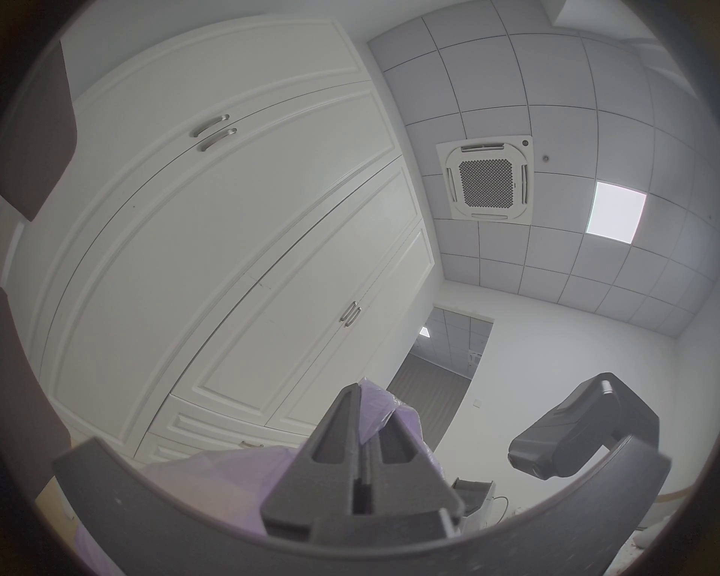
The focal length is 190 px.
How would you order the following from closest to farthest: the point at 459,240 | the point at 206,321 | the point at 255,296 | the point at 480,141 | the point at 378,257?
1. the point at 206,321
2. the point at 255,296
3. the point at 378,257
4. the point at 480,141
5. the point at 459,240

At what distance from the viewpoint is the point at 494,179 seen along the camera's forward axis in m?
1.430

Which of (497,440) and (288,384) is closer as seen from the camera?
(288,384)

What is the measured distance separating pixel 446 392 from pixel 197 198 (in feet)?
19.748

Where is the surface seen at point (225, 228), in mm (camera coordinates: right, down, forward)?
(-350, -158, 431)

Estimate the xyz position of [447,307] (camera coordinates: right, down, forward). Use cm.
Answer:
(131.6, 27.8, 275.9)

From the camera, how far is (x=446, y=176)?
1748mm

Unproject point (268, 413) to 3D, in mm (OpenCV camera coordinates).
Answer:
(-356, 486, 638)

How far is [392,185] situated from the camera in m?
0.859

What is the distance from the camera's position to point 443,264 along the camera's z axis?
283.6 centimetres

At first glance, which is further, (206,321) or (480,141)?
(480,141)

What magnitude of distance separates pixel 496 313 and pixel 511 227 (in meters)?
1.179

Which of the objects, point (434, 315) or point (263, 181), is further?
point (434, 315)

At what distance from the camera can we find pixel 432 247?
8.111 feet

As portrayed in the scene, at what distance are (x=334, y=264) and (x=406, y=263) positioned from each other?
51.4cm

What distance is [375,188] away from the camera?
780mm

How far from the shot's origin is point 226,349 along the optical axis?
494 millimetres

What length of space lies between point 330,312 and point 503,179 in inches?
74.29

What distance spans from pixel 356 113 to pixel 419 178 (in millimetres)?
1641

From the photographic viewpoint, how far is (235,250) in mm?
464

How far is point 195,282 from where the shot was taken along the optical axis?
1.328 feet

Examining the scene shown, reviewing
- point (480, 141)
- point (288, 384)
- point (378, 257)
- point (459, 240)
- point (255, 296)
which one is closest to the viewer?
point (255, 296)

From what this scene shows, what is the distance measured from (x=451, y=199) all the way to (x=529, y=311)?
1766 mm
